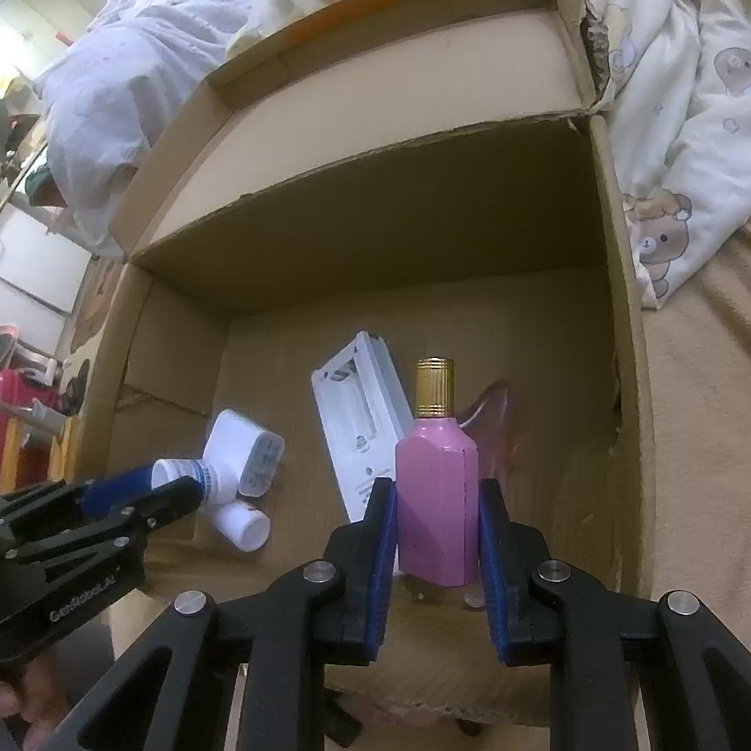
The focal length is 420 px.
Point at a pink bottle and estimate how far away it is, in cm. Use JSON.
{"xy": [435, 456], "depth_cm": 10.9}
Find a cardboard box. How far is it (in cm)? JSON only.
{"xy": [400, 166], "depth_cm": 15.4}
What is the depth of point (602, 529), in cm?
16.9
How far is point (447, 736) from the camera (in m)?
0.156
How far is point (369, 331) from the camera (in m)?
0.251
